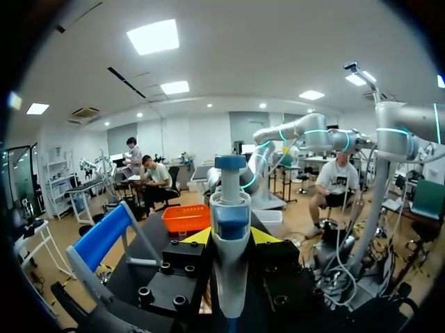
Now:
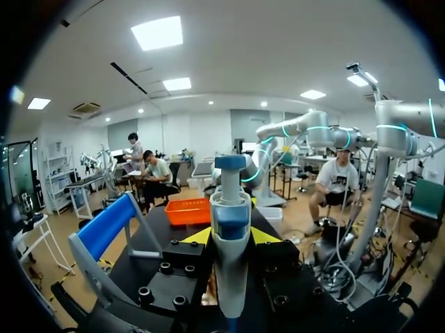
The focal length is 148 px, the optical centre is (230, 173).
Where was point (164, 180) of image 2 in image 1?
[164, 185]
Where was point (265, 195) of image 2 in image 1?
[265, 198]
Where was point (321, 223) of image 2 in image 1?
[322, 225]
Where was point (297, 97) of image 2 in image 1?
[296, 98]
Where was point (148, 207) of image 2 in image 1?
[148, 211]
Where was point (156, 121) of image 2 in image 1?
[155, 124]
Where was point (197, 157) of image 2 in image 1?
[196, 161]
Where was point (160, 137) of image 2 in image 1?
[160, 141]
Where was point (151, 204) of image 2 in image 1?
[151, 208]
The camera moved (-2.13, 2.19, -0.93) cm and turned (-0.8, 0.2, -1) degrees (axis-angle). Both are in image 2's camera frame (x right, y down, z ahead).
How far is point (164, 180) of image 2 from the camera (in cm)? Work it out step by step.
Same point in image 1: (164, 185)
Lens distortion: too large to triangulate
Depth by eye ≈ 237.5 cm
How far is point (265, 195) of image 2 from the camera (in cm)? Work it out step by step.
Same point in image 1: (265, 198)
Lens distortion: small
With the camera's turn undone = (265, 198) rotated by (0.8, -0.2, 1) degrees = (264, 196)
Disparity in x = 264 − 265 = -1 px, too small to triangulate
Depth by eye ≈ 284.9 cm
